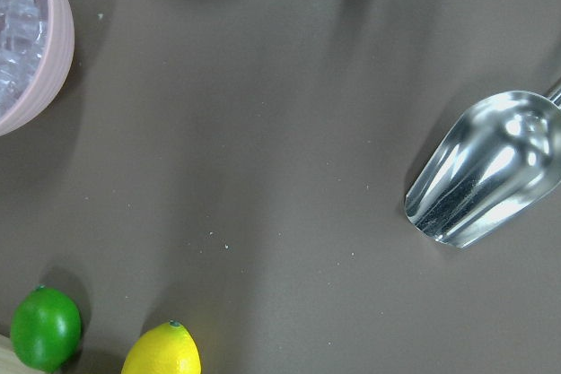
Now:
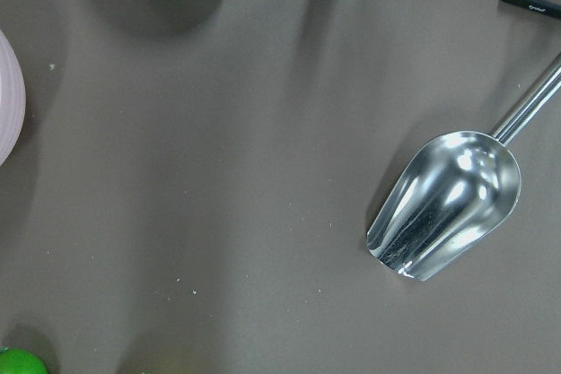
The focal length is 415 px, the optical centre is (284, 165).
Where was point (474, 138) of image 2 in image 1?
[526, 101]
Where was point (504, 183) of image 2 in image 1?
[557, 149]
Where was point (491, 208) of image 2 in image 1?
[540, 176]
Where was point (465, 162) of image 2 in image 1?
[514, 127]
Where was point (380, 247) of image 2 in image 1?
[418, 214]
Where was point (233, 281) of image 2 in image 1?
[266, 238]
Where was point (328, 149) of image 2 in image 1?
[369, 109]
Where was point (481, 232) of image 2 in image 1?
[527, 201]
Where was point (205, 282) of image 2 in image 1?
[237, 237]
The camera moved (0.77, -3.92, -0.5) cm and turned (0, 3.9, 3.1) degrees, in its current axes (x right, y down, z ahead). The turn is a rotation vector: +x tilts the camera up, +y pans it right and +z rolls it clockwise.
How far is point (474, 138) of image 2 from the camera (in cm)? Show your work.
In image 1: (526, 101)
Lens distortion: small
Without the rotation = (526, 101) rotated by (0, -3.9, -3.1) degrees = (486, 92)
Disparity in y = 92 − 138 = -46 px
Pixels from centre = 92 − 165 = -73 px
Depth = (focal length × move down − pixels from centre × move ahead) / disparity = (415 × (-3.92) − (-73) × (-0.5)) / (-46) = (-1626.8 − 36.5) / (-46) = -1663.3 / (-46) = 36.2 cm
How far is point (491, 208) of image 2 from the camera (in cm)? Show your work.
In image 1: (540, 176)
Lens distortion: small
Without the rotation = (540, 176) rotated by (0, -3.9, -3.1) degrees = (503, 163)
Disparity in y = 163 − 208 = -45 px
Pixels from centre = 163 − 165 = -2 px
Depth = (focal length × move down − pixels from centre × move ahead) / disparity = (415 × (-3.92) − (-2) × (-0.5)) / (-45) = (-1626.8 − 1) / (-45) = -1627.8 / (-45) = 36.2 cm
